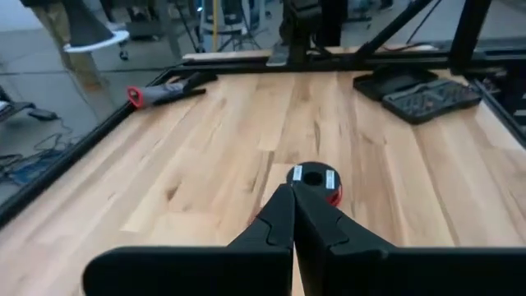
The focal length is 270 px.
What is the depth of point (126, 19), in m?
3.55
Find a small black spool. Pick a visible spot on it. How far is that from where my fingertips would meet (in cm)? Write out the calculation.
Where the fingertips would meet: pixel (289, 197), depth ≈ 11.0 cm
Small black spool: pixel (313, 173), depth ≈ 36.0 cm
Forward = object depth - fingertip depth = 36.0 - 11.0 = 25.0 cm
Right of the fingertips ≈ 5.5 cm
Down from the fingertips ≈ 1.1 cm
Total distance = sqrt(forward^2 + right^2 + down^2) = sqrt(25.0^2 + 5.5^2 + 1.1^2) = 25.6 cm
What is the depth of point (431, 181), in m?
0.37
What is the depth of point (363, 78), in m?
0.60
